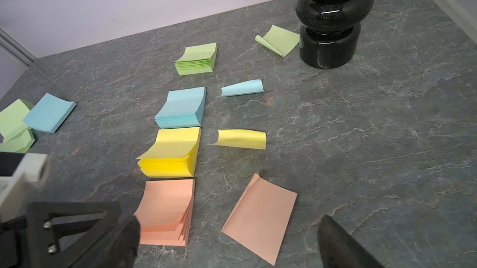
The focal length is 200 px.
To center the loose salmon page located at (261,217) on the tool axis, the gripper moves 4.1 centimeters right and 12.5 centimeters down.
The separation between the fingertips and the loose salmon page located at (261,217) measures 16.8 centimeters.
